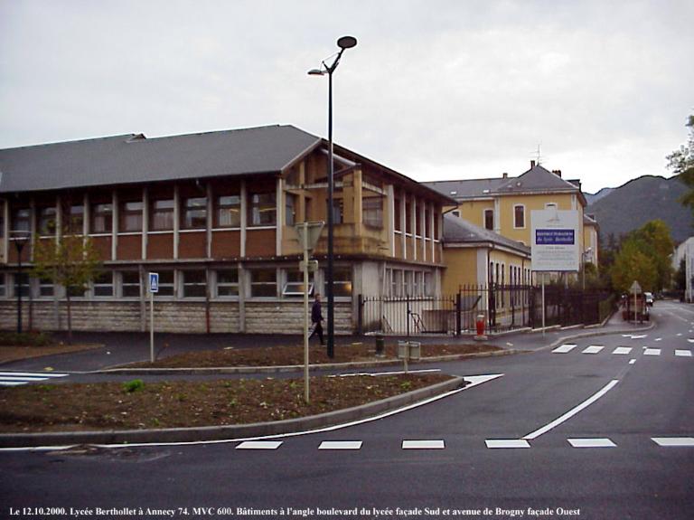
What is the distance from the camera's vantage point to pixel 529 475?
8.36m

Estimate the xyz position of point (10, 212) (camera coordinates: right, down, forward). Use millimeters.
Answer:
(-16868, -2400, 39406)

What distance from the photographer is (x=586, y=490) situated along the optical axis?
7652mm

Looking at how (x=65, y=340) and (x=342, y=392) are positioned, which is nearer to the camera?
(x=342, y=392)

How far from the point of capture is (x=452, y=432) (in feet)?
37.0

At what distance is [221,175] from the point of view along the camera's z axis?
3259cm

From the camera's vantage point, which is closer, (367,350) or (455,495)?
(455,495)

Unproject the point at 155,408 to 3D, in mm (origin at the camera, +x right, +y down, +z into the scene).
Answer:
(-3004, 2329, 12359)

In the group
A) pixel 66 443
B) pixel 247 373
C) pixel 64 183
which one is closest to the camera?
pixel 66 443

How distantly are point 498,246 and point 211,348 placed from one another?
85.8 ft

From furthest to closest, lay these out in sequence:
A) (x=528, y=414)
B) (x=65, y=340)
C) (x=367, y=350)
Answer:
(x=65, y=340)
(x=367, y=350)
(x=528, y=414)

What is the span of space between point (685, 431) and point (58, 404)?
9568 millimetres

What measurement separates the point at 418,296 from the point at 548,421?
2887 cm

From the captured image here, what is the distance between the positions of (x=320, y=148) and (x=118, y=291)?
37.7ft

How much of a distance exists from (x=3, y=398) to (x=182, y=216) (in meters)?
22.2

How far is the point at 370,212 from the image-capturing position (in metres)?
37.8

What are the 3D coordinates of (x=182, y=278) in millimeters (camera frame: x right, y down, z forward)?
(-7327, 843, 34938)

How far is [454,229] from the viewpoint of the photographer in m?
48.8

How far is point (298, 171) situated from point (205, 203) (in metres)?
4.33

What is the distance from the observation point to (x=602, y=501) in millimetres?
7242

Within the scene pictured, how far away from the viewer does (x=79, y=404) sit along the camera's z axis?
1265cm

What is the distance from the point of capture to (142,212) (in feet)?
118

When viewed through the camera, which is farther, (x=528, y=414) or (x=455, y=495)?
(x=528, y=414)
